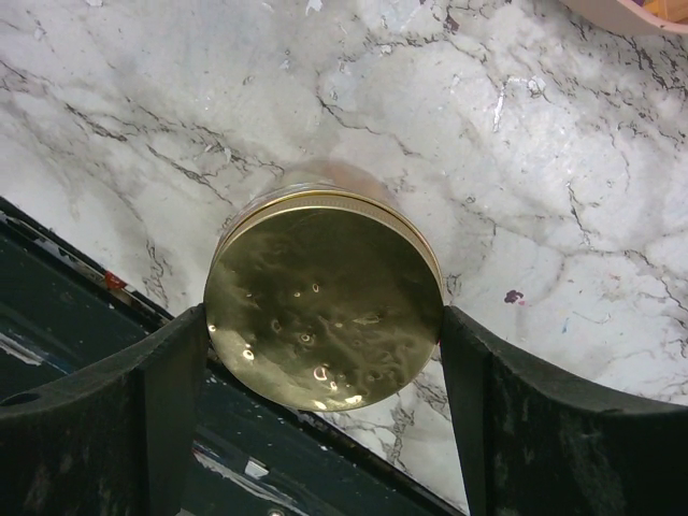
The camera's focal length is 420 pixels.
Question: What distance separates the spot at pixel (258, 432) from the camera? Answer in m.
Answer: 0.282 meters from the camera.

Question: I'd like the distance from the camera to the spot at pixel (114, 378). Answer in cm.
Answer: 8.4 centimeters, roughly.

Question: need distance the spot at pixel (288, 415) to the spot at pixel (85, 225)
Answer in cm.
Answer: Best guess: 16.6 centimeters.

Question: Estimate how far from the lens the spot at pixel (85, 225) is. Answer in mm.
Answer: It's 223 millimeters away.

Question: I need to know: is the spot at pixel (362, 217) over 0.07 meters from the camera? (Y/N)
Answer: Y.

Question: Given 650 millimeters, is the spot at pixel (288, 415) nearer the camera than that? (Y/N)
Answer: Y.

